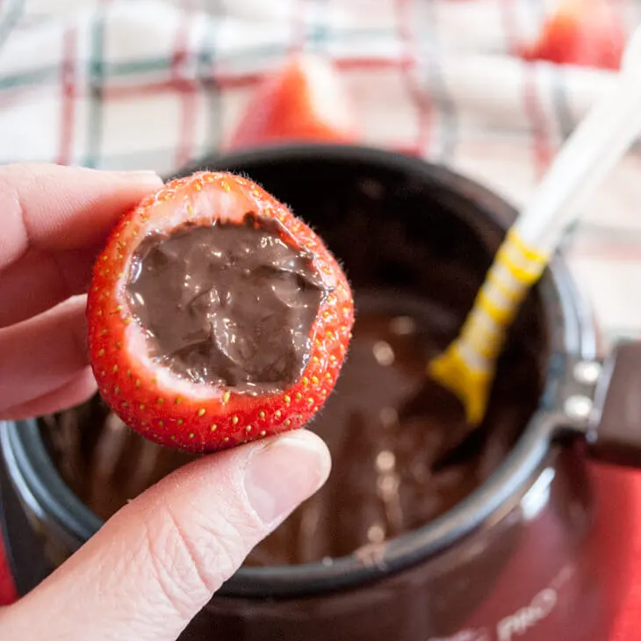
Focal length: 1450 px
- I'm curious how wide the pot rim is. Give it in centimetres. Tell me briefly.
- Somewhere near 10.7 centimeters.
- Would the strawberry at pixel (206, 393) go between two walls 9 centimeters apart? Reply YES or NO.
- YES.
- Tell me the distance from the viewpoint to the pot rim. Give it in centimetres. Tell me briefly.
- That's 25.9 centimeters.
